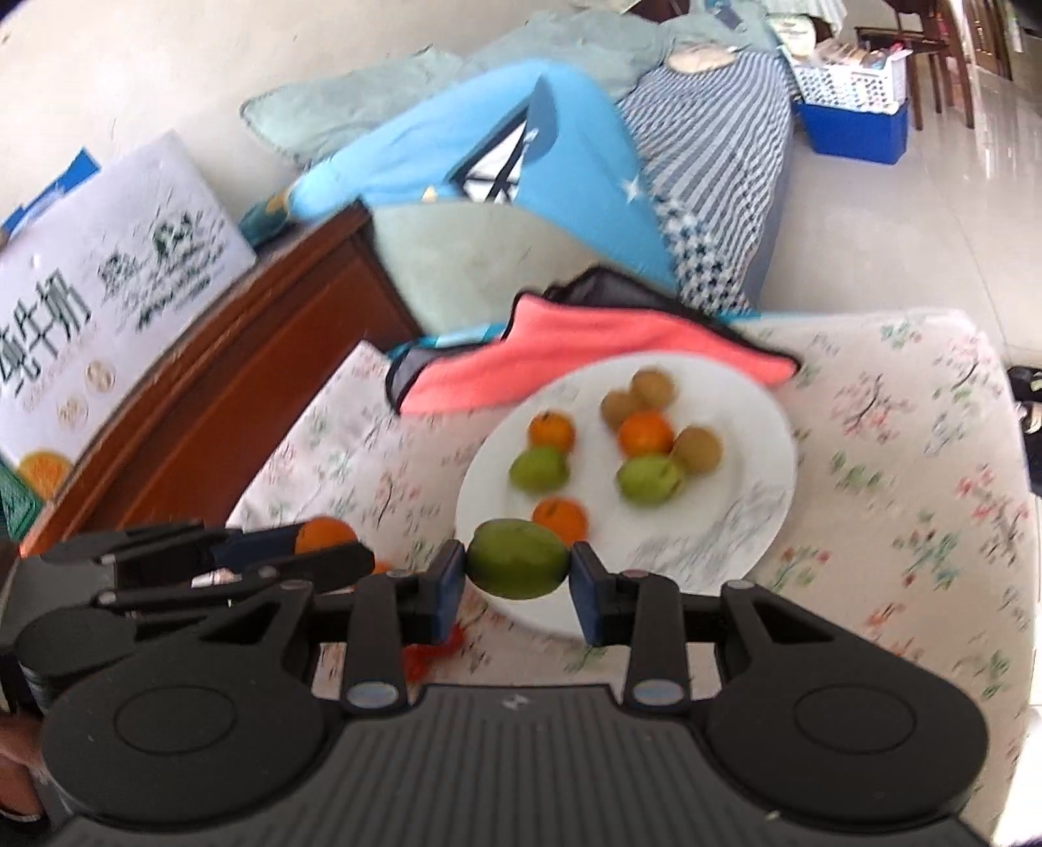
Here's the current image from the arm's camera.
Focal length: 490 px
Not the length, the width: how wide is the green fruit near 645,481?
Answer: 0.036 m
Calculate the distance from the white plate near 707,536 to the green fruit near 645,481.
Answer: 0.044 m
